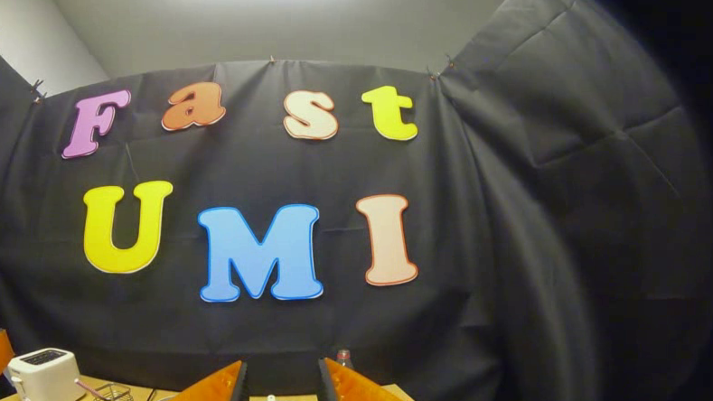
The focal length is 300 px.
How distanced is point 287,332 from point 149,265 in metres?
0.468

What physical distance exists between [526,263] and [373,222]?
19.71 inches

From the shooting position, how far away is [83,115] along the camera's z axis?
0.702 m

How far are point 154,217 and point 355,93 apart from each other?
0.905 meters

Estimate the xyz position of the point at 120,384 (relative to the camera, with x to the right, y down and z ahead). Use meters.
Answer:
(-0.692, 0.638, 0.497)

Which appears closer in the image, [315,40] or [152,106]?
[152,106]

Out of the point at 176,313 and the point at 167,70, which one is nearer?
the point at 176,313

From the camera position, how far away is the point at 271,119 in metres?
0.964

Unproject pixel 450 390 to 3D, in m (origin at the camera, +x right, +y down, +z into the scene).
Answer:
(0.371, 0.678, 0.750)

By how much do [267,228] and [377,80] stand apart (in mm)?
869

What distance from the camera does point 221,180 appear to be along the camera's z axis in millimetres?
826

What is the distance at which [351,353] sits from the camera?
2.453 feet

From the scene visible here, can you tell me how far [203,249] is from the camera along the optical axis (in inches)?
28.83

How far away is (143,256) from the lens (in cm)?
66.5

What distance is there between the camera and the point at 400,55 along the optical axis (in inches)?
90.72

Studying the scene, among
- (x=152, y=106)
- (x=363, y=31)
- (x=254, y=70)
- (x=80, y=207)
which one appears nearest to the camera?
(x=80, y=207)

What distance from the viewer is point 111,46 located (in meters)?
1.589

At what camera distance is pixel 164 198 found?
75.2cm

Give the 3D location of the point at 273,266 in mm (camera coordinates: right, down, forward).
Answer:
(-229, 210, 768)

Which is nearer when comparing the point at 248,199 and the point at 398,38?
the point at 248,199

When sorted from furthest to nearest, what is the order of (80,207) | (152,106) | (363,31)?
(363,31) > (152,106) > (80,207)

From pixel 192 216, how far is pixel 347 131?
611mm

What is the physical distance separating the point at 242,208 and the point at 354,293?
17.13 inches
